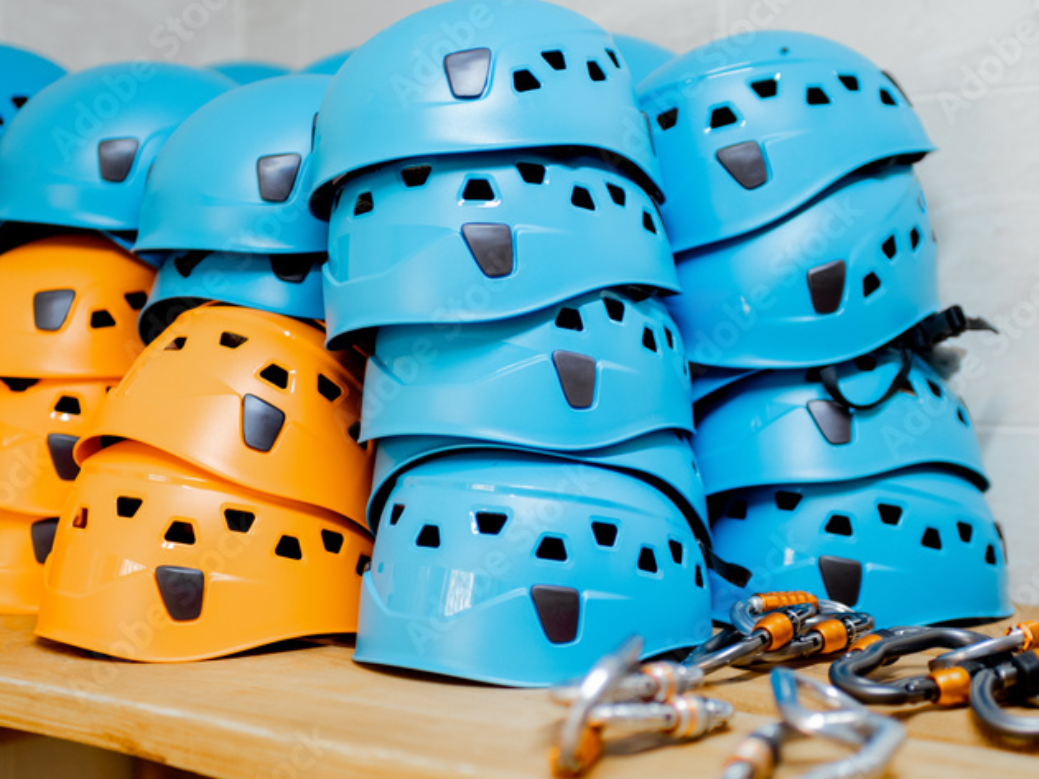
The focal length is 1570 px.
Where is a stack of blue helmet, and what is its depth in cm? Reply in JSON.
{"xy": [511, 345], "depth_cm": 109.2}
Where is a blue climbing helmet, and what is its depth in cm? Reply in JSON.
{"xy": [527, 570], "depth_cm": 105.6}
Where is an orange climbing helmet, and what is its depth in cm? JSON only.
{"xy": [195, 564], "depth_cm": 112.3}
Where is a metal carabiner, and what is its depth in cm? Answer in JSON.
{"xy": [822, 778], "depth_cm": 82.8}
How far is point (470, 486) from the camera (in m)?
1.081
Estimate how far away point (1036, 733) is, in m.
0.937
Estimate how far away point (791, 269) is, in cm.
120.7
